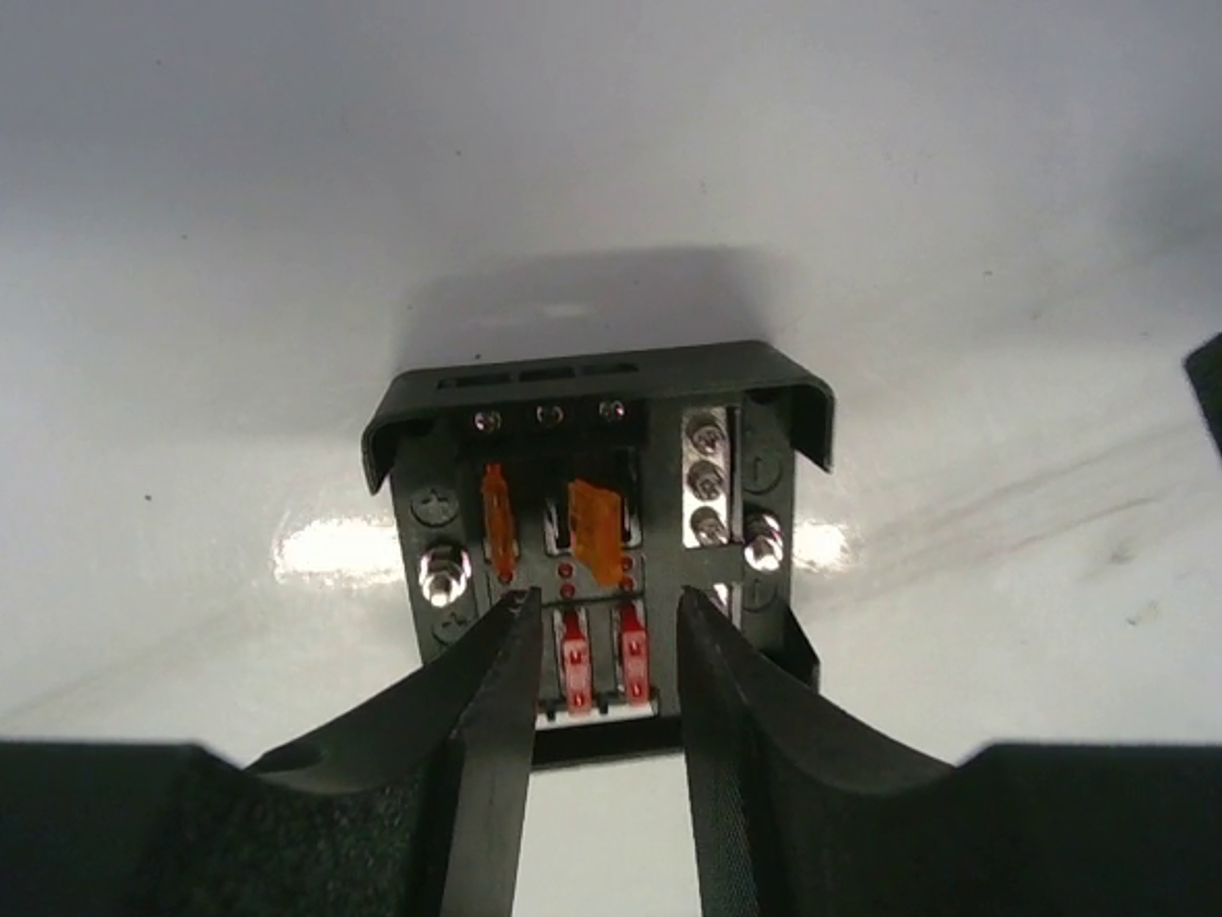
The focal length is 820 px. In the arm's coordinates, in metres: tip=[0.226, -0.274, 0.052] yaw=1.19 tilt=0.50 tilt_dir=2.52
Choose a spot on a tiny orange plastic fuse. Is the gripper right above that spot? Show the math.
Tiny orange plastic fuse: pixel (592, 507)
Where the gripper would land: (565, 551)
Offset right in the picture ≈ 0.005 m
Offset up in the picture ≈ 0.011 m
Picture right, in the arm's axes = (cos(yaw), sin(yaw)) = (cos(1.19), sin(1.19)) = (0.372, 0.928)
Picture up, in the arm's axes = (-sin(yaw), cos(yaw)) = (-0.928, 0.372)
Move = offset right · picture right + offset up · picture up = 0.005 · (0.372, 0.928) + 0.011 · (-0.928, 0.372) = (-0.008, 0.009) m
Target = tip + move = (0.226, -0.274) + (-0.008, 0.009) = (0.218, -0.265) m
Distance to move = √((-0.008)² + 0.009²) = 0.012 m
Lined up (within 0.02 m)? 0.012 < 0.02, so yes
